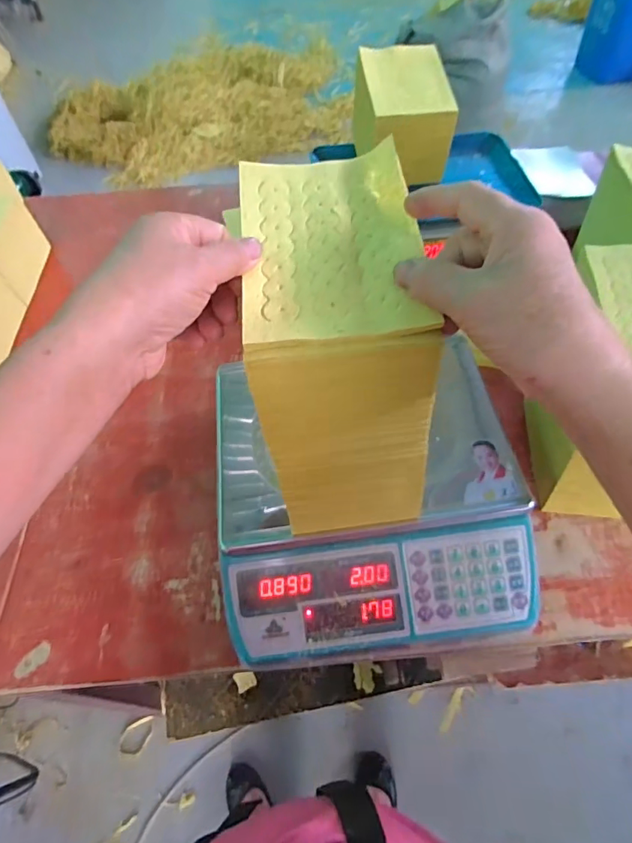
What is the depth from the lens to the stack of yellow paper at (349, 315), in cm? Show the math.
Opposite edges: (312, 164), (374, 526)
True size across the view ≈ 29.3 cm
Size in the image = √((374 − 312)² + (526 − 164)²) = 367 px
Focal length ≈ 470 px
Distance = focal length × true size / size in the image = 470 × 29.3 / 367 = 37.5 cm
